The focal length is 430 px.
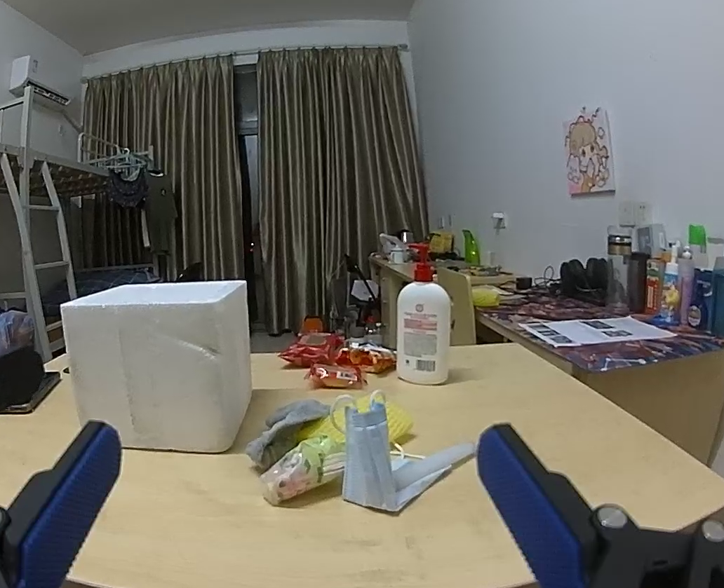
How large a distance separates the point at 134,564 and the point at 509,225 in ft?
7.259

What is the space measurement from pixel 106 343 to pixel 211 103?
388.9 cm

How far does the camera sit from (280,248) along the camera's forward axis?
3828mm

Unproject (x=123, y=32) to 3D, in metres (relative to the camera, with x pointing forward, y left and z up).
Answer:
(3.140, 2.208, 2.599)

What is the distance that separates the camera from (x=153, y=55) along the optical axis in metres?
3.477

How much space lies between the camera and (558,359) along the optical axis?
0.717 m

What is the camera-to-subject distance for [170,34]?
11.279 feet

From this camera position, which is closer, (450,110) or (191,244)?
(450,110)

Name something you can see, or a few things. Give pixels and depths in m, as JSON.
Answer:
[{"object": "white foam box", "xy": [158, 361], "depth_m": 0.378}, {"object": "grey cloth", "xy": [287, 427], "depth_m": 0.390}, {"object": "wooden table", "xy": [228, 532], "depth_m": 0.277}, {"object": "white pump bottle", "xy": [422, 329], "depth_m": 0.596}, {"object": "floral pouch", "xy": [298, 473], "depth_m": 0.318}]

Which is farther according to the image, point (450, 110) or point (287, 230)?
point (287, 230)

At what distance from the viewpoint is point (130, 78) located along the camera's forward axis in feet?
11.330

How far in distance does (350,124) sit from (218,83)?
4.331 ft

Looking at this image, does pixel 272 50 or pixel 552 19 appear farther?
pixel 272 50

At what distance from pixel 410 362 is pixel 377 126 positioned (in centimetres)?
358.1

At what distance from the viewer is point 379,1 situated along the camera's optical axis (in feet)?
10.894

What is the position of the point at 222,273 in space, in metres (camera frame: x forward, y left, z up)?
(3.821, 1.276, 0.191)

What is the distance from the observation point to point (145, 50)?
3.460 m

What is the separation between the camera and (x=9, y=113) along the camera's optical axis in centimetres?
229.0
